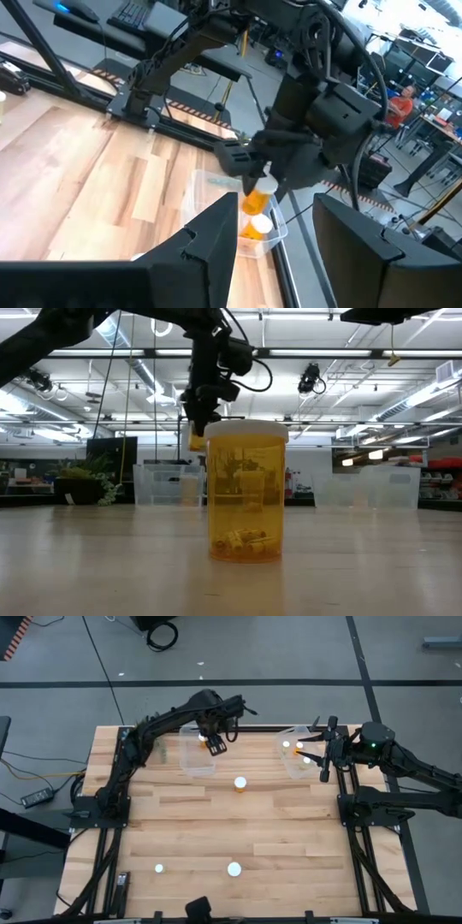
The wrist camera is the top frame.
> Report the depth value at the bottle @ (257, 199).
471mm
> sideways offset the bottle @ (257, 199) vs gripper
left by 4mm
